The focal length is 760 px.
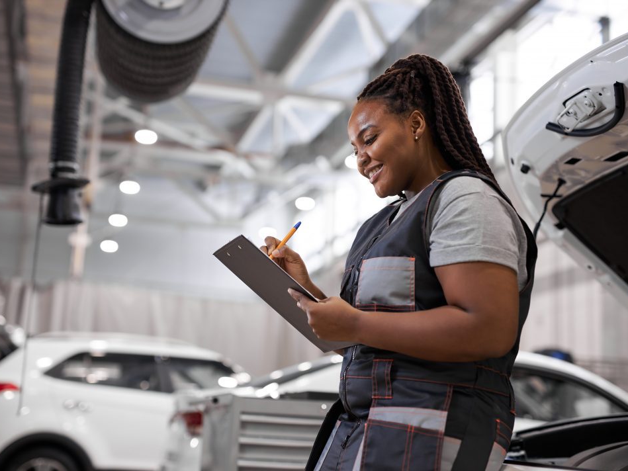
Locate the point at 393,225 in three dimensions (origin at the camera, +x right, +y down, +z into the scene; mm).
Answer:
(160, -19, 1537)

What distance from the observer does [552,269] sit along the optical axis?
26.4 feet

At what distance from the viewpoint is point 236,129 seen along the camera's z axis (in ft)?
57.3

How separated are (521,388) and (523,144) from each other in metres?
3.37

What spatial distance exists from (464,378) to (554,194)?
1071 mm

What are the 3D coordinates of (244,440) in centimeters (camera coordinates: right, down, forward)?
(-30, 89, 331)

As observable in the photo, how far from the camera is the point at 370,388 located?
145 cm

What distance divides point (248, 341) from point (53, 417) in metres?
6.90

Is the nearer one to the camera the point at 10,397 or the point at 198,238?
the point at 10,397

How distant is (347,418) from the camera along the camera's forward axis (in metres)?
1.54

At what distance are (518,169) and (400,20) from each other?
10795mm

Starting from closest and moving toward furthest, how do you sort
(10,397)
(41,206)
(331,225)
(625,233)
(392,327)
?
(392,327)
(625,233)
(41,206)
(10,397)
(331,225)

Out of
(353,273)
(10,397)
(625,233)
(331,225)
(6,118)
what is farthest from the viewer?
(331,225)

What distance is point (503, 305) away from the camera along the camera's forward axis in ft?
4.35

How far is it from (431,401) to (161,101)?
361 centimetres

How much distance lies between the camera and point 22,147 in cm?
1004

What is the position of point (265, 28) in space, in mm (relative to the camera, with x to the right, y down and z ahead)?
(-817, -3496, 12913)

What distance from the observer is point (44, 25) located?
7817 mm

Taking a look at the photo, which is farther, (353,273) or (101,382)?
(101,382)

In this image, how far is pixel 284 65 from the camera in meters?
14.1

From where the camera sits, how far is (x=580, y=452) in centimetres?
247

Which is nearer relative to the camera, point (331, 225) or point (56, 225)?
point (56, 225)

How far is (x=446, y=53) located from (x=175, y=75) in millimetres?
6103
